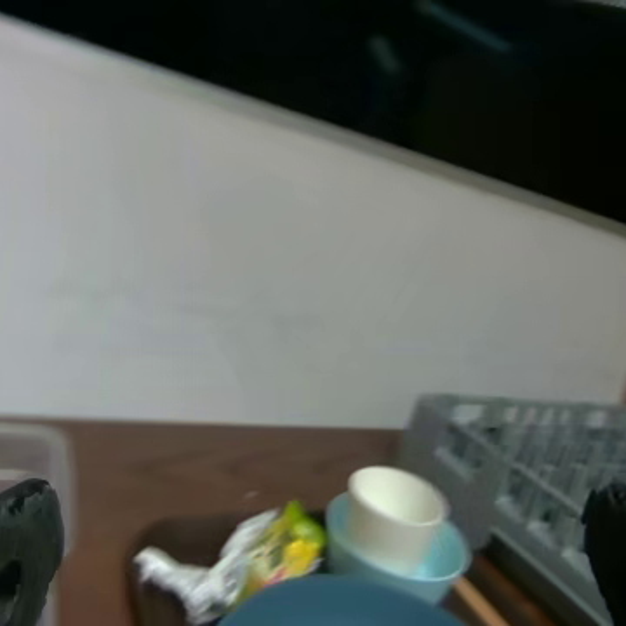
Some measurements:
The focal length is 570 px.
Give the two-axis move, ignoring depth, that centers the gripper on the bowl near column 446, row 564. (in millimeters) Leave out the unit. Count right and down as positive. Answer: [+97, +302]
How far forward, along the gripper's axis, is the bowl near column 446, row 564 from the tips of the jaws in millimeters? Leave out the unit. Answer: 242
